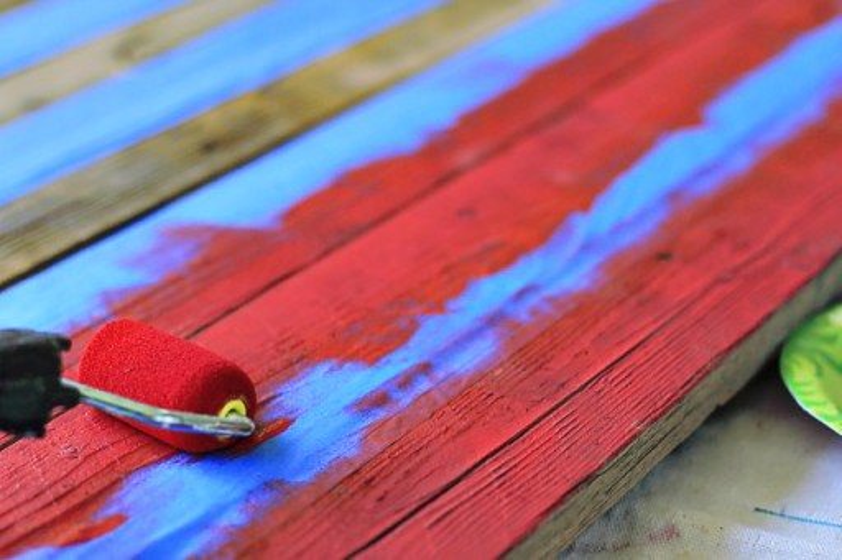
How far is the red foam roller at 165,378 located from the spot at 298,422? Give it in cm.
5
Judge whether the red foam roller at 165,378 lies more than 85 cm away from the camera.
No.
Say which is more distant from the camera: the spot at 73,455 or the spot at 86,163.
spot at 86,163
Let me know the depth of the spot at 165,459. Give it in cm.
57
Distance of the spot at 298,422 from the lens? Give it in cm.
59
Tell me the distance between the spot at 73,455 and the spot at 165,459. Give it in cm.
3
